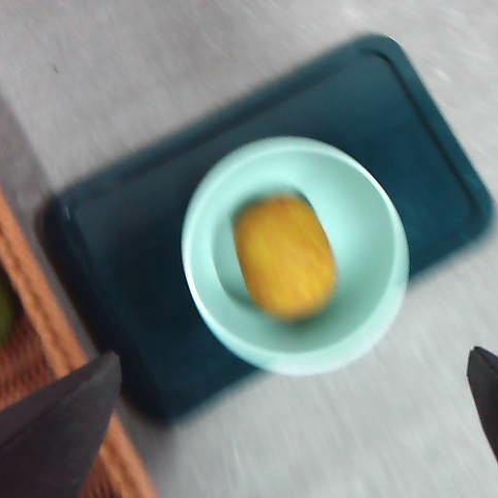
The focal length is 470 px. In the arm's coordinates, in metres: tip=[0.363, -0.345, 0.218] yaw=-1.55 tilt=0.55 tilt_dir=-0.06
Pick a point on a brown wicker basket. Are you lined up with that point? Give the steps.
Brown wicker basket: pixel (22, 376)
Spot straight below the gripper: (287, 350)
Error right in the image ≈ -0.158 m
Error up in the image ≈ -0.015 m
Image right, in the arm's axes = (cos(yaw), sin(yaw)) = (cos(-1.55), sin(-1.55)) = (0.021, -1.000)
Image up, in the arm's axes = (-sin(yaw), cos(yaw)) = (1.000, 0.021)
Move = error right · image right + error up · image up = -0.158 · (0.021, -1.000) + (-0.015) · (1.000, 0.021) = (-0.018, 0.158) m
Target = tip + move = (0.363, -0.345) + (-0.018, 0.158) = (0.345, -0.187) m
Distance to move = √((-0.018)² + 0.158²) = 0.159 m
Lined up (within 0.02 m)? 0.159 ≥ 0.02, so no
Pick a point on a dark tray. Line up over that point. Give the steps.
Dark tray: pixel (361, 101)
Spot straight below the gripper: (287, 350)
Error right in the image ≈ 0.054 m
Error up in the image ≈ 0.171 m
Image right, in the arm's axes = (cos(yaw), sin(yaw)) = (cos(-1.55), sin(-1.55)) = (0.021, -1.000)
Image up, in the arm's axes = (-sin(yaw), cos(yaw)) = (1.000, 0.021)
Move = error right · image right + error up · image up = 0.054 · (0.021, -1.000) + 0.171 · (1.000, 0.021) = (0.172, -0.050) m
Target = tip + move = (0.363, -0.345) + (0.172, -0.050) = (0.535, -0.395) m
Distance to move = √(0.172² + (-0.050)²) = 0.179 m
Lined up before the move (within 0.02 m)? 0.179 ≥ 0.02, so no
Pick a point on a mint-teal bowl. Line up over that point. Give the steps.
Mint-teal bowl: pixel (358, 217)
Spot straight below the gripper: (287, 350)
Error right in the image ≈ 0.044 m
Error up in the image ≈ 0.079 m
Image right, in the arm's axes = (cos(yaw), sin(yaw)) = (cos(-1.55), sin(-1.55)) = (0.021, -1.000)
Image up, in the arm's axes = (-sin(yaw), cos(yaw)) = (1.000, 0.021)
Move = error right · image right + error up · image up = 0.044 · (0.021, -1.000) + 0.079 · (1.000, 0.021) = (0.080, -0.042) m
Target = tip + move = (0.363, -0.345) + (0.080, -0.042) = (0.443, -0.387) m
Distance to move = √(0.080² + (-0.042)²) = 0.090 m
Lined up before the move (within 0.02 m)? 0.090 ≥ 0.02, so no
